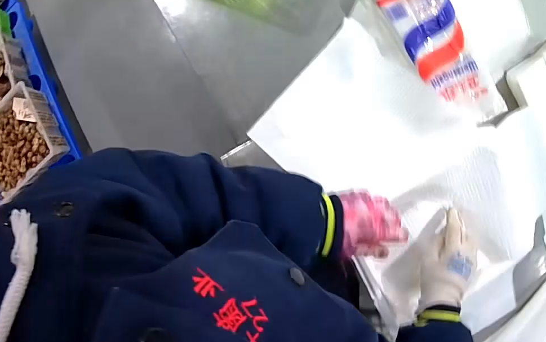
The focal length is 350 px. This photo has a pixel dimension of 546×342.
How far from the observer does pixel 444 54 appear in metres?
0.472

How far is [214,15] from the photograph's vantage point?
1.811 feet

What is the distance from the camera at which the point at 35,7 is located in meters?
1.430

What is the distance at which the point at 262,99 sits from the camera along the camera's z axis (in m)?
0.566

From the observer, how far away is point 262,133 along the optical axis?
567mm

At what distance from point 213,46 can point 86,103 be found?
3.681ft

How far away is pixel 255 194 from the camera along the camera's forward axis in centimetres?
36.5

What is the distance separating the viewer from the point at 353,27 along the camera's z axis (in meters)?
0.536

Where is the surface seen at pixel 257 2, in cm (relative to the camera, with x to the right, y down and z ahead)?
(-2.3, -29.1, 54.8)

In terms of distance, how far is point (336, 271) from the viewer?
1.857 feet

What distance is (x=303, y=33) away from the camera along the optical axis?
1.795 ft

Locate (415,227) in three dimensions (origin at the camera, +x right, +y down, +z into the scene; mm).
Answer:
(228, 88, 515)

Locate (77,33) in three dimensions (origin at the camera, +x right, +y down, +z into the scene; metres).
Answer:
(-0.938, -0.684, 1.393)
